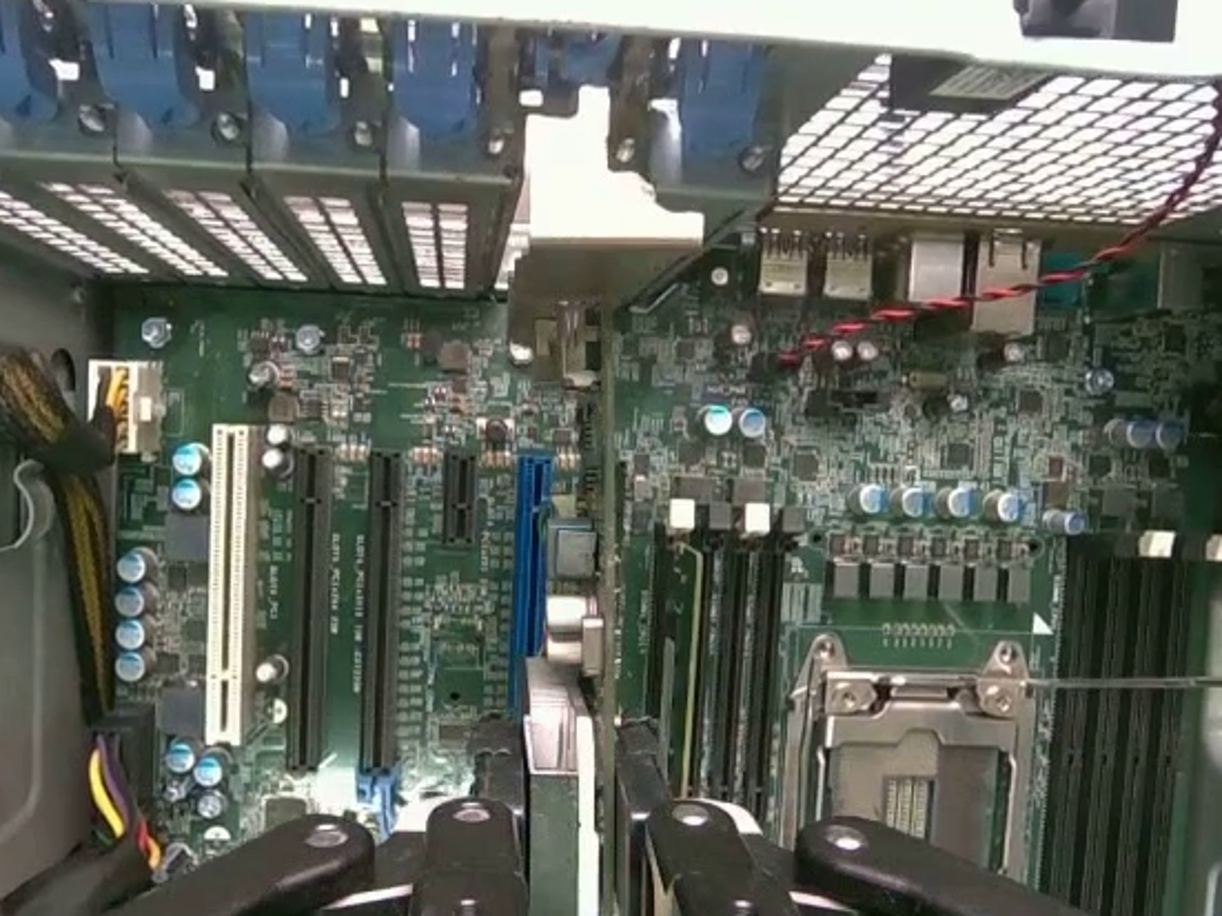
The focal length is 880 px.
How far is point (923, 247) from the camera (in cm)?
22.1
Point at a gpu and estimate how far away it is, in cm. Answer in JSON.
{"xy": [562, 839], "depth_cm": 12.7}
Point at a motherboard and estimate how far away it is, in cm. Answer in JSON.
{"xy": [471, 528], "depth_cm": 24.0}
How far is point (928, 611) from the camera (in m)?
0.255
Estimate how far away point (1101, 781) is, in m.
0.261
